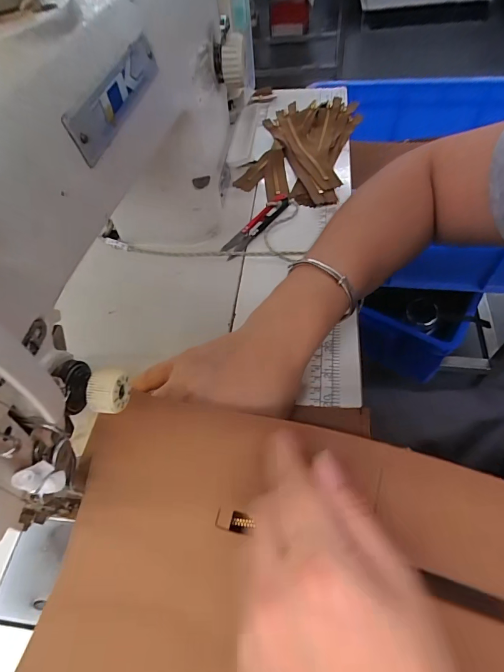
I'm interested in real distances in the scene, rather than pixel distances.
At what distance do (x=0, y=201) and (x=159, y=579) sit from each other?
22.4cm

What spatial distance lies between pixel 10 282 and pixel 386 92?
794 millimetres

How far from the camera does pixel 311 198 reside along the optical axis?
422mm

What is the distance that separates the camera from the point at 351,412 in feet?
0.933

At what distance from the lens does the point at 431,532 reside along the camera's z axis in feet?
0.682

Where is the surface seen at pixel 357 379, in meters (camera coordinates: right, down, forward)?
(0.085, 0.035, 0.299)

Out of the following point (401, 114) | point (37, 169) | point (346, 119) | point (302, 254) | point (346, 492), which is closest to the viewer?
point (37, 169)

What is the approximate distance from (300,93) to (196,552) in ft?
1.990

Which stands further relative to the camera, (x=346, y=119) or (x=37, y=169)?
(x=346, y=119)

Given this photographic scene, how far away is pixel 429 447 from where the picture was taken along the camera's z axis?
1.355 ft

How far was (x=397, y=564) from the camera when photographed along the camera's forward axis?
159mm

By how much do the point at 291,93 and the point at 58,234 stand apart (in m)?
0.531

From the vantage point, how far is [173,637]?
219 millimetres

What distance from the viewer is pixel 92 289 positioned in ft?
1.221

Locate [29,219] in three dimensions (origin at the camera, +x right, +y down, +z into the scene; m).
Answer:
(-0.088, -0.046, 0.148)

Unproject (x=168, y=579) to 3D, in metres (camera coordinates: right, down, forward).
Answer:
(-0.052, 0.151, 0.232)

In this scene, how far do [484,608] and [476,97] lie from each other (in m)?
0.808

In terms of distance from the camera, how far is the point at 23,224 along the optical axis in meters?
0.145

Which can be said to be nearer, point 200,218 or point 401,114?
point 200,218

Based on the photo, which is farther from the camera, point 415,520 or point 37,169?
point 415,520

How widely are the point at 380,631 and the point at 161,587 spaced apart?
0.148 metres

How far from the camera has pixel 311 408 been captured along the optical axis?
29.0 cm

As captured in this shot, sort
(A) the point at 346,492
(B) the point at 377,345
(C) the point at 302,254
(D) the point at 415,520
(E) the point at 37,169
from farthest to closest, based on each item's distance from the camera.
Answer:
1. (B) the point at 377,345
2. (C) the point at 302,254
3. (D) the point at 415,520
4. (A) the point at 346,492
5. (E) the point at 37,169
